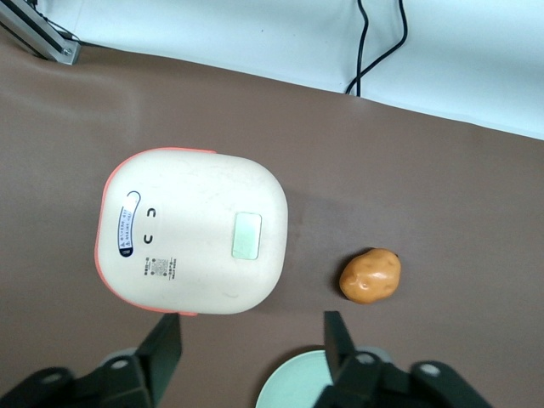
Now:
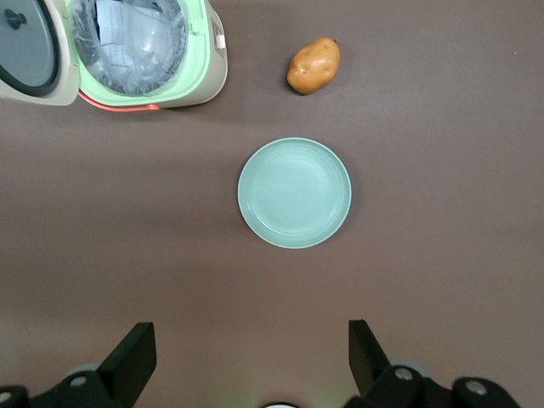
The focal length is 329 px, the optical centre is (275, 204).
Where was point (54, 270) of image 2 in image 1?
out of view
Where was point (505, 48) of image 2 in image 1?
out of view
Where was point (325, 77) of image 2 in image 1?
[385, 294]
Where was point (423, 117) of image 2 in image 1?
[478, 345]
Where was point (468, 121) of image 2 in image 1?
[526, 358]
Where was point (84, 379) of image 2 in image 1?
on the gripper
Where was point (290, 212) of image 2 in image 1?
out of view
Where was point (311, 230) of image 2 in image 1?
out of view
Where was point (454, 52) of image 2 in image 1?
[509, 282]
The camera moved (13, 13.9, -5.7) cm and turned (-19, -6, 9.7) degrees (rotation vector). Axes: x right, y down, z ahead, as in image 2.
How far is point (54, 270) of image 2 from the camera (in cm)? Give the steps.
Same point in image 1: out of view, so can't triangulate
Estimated depth ~ 67.3 cm
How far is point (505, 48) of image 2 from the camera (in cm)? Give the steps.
Same point in image 1: out of view, so can't triangulate
Estimated depth ~ 51.9 cm
